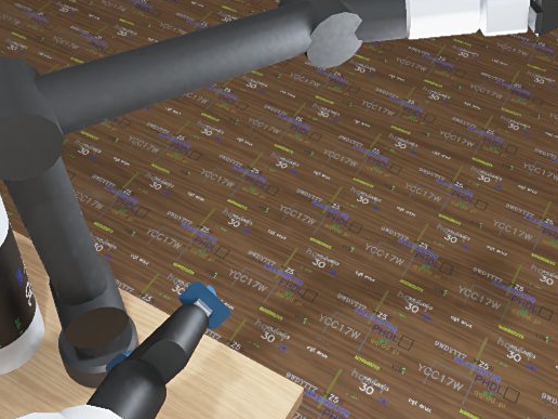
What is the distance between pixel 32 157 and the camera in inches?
18.62

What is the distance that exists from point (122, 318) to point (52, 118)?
0.742 feet

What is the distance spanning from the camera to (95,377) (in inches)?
26.49

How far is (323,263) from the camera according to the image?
1.612m

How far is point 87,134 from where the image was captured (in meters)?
1.842

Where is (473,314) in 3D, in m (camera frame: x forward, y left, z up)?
(1.543, -0.388, -0.210)

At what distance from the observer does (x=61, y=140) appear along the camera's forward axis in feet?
1.550

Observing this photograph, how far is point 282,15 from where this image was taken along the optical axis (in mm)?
604

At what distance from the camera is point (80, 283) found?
593 millimetres

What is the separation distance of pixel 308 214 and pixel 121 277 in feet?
1.422

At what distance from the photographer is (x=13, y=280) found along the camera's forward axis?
2.086 ft

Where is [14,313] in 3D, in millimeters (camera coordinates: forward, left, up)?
(655, 230, -90)

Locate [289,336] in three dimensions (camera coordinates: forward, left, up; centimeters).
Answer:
(149.0, -2.0, -24.7)

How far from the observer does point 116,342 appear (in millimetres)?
680
